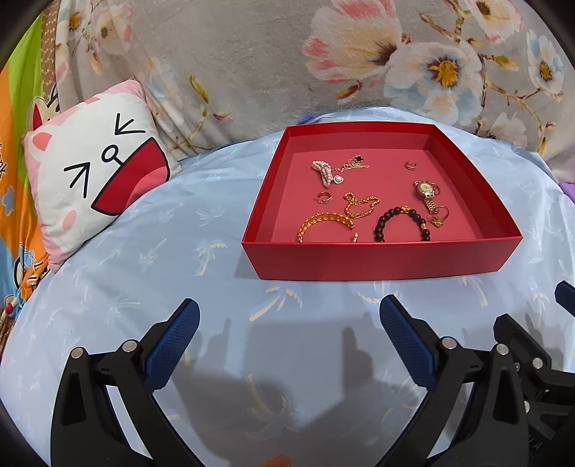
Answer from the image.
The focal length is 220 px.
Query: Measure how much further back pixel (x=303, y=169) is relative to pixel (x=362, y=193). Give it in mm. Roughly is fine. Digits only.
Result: 57
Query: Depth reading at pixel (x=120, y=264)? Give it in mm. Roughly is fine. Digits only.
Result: 233
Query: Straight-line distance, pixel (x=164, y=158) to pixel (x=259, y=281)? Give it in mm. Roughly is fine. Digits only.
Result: 369
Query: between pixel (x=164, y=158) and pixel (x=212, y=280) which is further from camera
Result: pixel (x=164, y=158)
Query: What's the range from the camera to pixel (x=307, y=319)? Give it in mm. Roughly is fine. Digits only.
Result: 153
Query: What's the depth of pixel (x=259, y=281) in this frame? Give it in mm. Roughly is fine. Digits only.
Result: 188
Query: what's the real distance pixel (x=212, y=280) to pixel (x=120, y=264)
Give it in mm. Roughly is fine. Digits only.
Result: 159
